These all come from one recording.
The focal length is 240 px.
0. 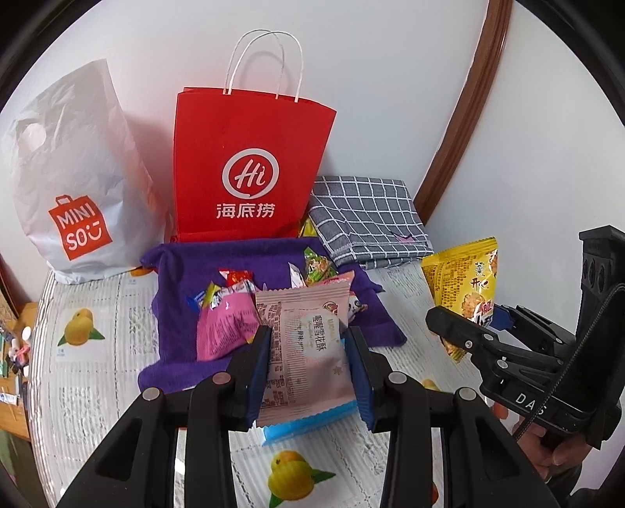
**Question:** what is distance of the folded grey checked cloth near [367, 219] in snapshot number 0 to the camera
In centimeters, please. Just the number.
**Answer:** 52

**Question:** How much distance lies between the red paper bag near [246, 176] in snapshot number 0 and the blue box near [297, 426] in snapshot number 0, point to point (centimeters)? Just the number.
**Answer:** 33

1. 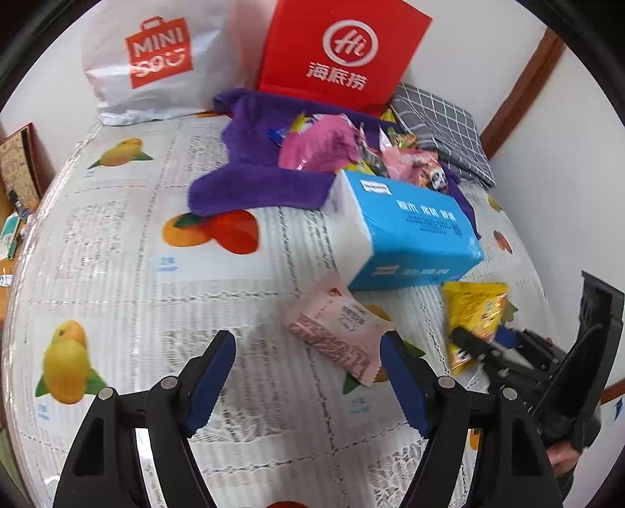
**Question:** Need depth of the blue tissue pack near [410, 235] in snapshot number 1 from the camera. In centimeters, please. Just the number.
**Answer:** 17

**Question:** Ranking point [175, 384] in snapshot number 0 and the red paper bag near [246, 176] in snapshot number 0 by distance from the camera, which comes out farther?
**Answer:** red paper bag near [246, 176] in snapshot number 0

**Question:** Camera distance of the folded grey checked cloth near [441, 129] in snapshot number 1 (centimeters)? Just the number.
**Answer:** 41

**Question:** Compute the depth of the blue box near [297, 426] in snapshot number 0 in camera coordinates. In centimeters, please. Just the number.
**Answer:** 20

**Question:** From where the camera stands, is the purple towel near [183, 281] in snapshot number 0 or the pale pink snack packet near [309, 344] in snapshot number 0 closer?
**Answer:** pale pink snack packet

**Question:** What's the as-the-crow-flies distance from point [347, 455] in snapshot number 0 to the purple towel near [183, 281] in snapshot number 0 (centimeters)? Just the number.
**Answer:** 34

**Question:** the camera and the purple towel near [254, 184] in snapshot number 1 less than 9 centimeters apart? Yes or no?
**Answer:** No

